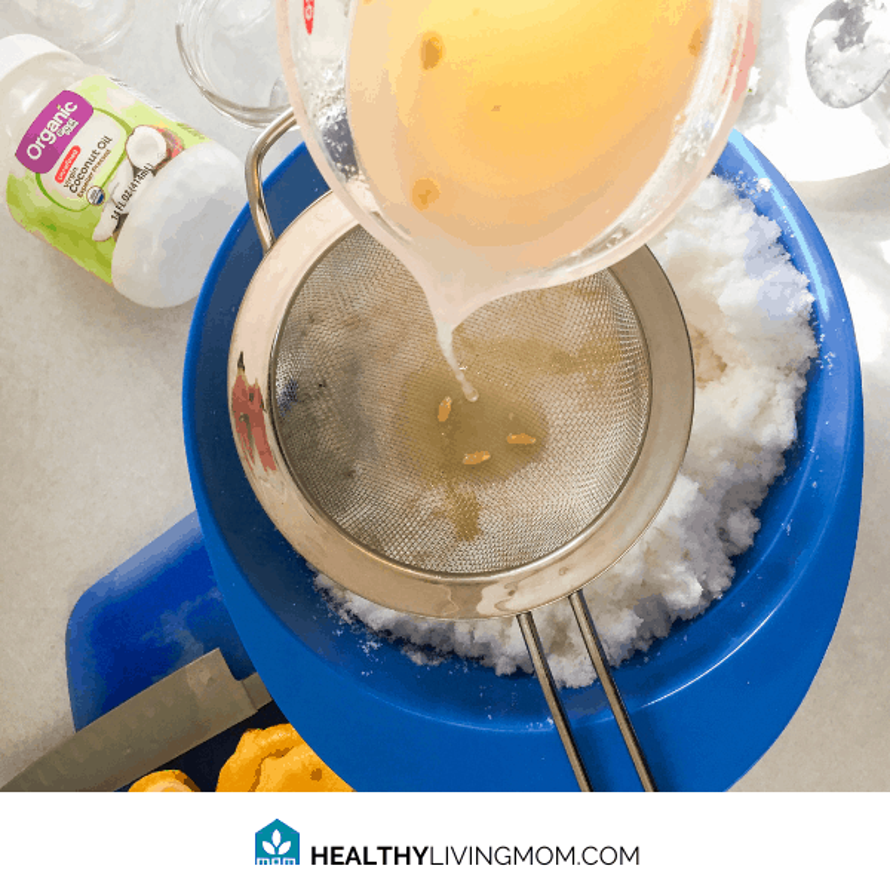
Estimate the camera's range to the strainer handle at (605,687). (Unit: cm) Digits only. 42.2
Estimate the camera's range to the metal strainer at (424,442). (Unit: cm) Digits only. 47.0
Estimate the camera's range to the green bottle label at (91,168). (Unit: cm) Digits only. 48.9
